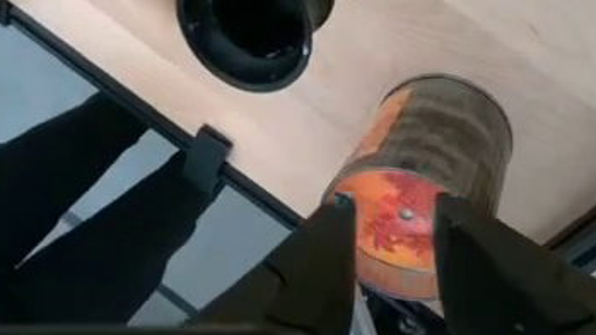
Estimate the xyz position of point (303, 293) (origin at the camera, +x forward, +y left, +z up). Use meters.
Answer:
(0.066, -0.001, -0.015)

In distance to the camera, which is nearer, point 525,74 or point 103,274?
point 525,74

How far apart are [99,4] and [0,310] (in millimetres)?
517

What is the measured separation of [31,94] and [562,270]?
2.41m

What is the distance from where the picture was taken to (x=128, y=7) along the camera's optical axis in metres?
0.37

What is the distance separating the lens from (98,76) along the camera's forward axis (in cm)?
42.9

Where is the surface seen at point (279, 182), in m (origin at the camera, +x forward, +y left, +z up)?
(0.401, 0.013, -0.010)

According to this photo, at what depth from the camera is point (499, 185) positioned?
0.27 metres

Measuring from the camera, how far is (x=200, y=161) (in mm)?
412

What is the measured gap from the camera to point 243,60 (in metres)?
0.13

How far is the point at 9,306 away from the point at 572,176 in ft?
2.35

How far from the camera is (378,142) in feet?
0.83

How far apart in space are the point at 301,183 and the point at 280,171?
17mm

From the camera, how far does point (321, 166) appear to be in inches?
14.76

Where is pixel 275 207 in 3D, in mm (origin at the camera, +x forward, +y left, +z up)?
(416, 16, -29)

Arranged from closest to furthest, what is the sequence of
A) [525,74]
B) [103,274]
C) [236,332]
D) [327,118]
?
[236,332]
[525,74]
[327,118]
[103,274]

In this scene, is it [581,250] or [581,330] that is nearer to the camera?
[581,330]

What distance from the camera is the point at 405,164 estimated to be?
0.24 m

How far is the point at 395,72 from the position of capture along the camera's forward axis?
0.31 meters

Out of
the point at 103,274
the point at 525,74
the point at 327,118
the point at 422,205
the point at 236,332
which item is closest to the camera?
the point at 236,332

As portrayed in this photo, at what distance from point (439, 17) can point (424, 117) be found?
2.39 inches

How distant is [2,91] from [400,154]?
94.84 inches

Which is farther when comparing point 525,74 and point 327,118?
point 327,118
